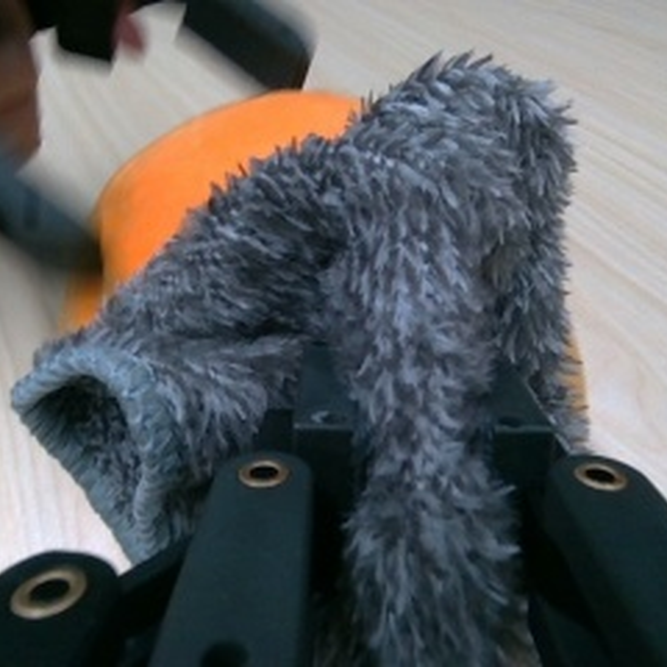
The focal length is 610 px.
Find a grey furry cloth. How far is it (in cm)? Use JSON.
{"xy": [373, 245], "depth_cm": 8.3}
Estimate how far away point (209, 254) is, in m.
0.093
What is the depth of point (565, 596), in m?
0.064
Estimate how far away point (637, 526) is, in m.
0.061
